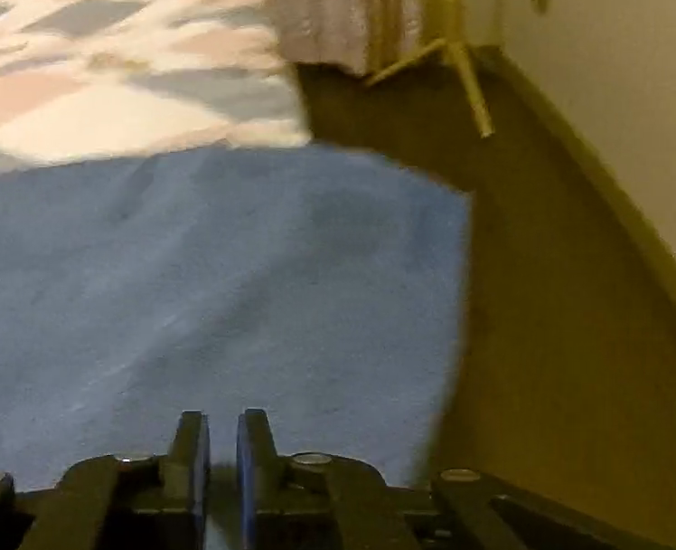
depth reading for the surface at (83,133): 54.0 centimeters.
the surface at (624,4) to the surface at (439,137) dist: 62.5 centimeters.
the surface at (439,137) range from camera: 178.6 centimeters.
